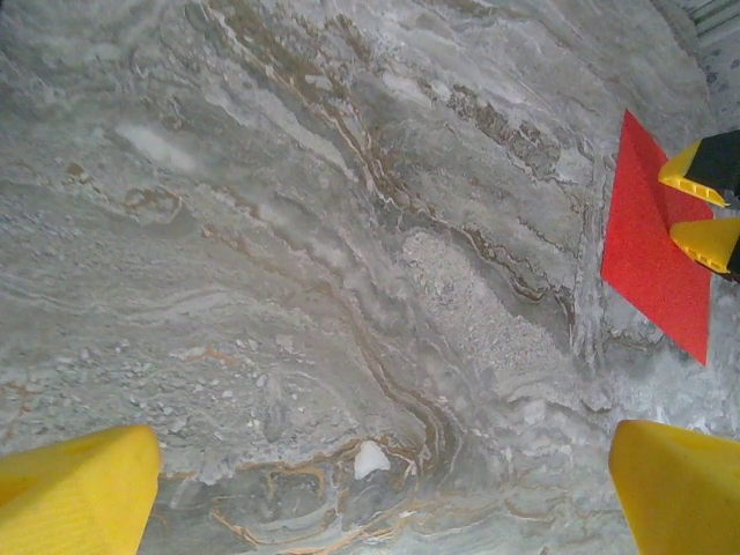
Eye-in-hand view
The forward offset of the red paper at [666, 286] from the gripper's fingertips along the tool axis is 12.9in.
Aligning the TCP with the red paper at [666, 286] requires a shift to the right.
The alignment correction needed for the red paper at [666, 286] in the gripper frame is 11.0in right and 4.9in down.
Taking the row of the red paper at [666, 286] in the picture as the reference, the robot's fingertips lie below it.
